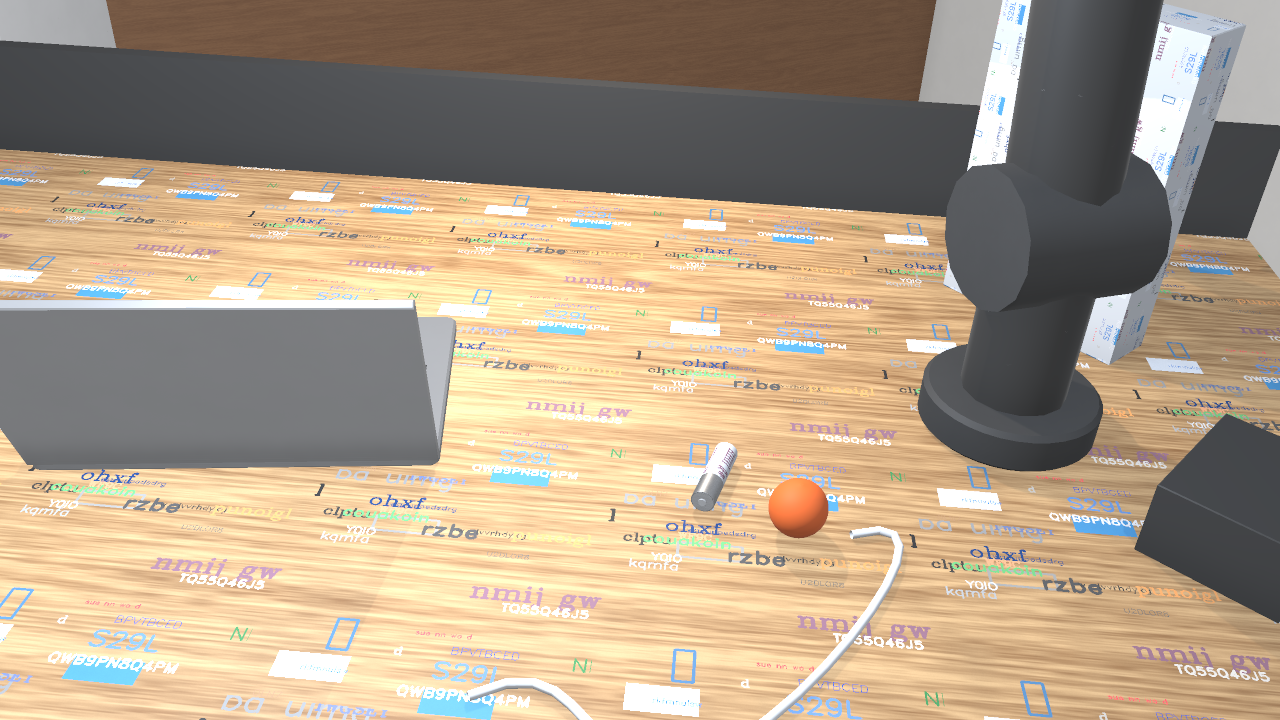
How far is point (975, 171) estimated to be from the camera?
840 mm

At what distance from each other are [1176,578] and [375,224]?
83.3 centimetres

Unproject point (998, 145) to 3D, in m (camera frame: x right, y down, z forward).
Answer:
(0.329, -0.197, 1.043)

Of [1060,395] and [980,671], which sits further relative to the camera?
[1060,395]

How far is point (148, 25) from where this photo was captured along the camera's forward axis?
280.5cm

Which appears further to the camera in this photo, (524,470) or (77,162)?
(77,162)

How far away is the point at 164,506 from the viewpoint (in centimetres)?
82.2

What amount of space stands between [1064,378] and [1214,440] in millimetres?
114

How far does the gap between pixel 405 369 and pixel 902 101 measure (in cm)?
72.3

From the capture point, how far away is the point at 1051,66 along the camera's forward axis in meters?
0.773

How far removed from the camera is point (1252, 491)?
787 mm

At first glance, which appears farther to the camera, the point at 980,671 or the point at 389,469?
the point at 389,469

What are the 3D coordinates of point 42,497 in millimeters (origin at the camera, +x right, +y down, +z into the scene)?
(-434, 100, 826)

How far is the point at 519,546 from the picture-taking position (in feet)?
2.628

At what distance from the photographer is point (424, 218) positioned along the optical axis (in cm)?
122.8

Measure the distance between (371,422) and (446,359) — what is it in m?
0.165

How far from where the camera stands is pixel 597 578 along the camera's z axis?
30.60 inches
